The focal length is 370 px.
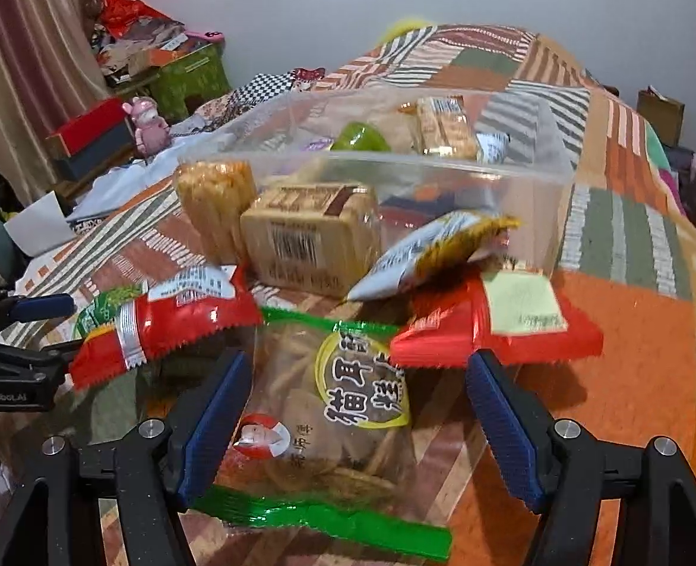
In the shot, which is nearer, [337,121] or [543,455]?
[543,455]

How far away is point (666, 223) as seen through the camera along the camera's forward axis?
210mm

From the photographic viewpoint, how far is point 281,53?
1.540 metres

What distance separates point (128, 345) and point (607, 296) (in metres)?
0.244

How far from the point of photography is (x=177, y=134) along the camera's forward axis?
1.019 metres

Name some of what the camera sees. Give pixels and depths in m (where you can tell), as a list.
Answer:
- red box [90, 131]: 0.900 m
- tan biscuit pack [302, 232]: 0.192 m
- white-yellow pack [439, 244]: 0.143 m
- puffed-snack pack [215, 202]: 0.203 m
- green box [188, 78]: 1.387 m
- clear plastic box [486, 179]

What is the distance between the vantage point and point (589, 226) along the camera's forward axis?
0.224 m

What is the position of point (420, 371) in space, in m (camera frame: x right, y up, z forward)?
(0.033, -0.041, 0.164)

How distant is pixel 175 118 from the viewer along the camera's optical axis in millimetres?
1410

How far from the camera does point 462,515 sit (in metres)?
0.112

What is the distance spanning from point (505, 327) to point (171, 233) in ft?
0.955

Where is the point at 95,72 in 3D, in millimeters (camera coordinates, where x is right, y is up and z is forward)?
(-1260, 1015, 1269)

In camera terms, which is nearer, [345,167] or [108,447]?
[108,447]

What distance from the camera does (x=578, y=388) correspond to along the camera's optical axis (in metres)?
0.140

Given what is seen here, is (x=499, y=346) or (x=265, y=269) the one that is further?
(x=265, y=269)

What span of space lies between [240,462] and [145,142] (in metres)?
1.184

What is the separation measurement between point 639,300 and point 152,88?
1806mm

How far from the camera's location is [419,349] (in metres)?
0.118
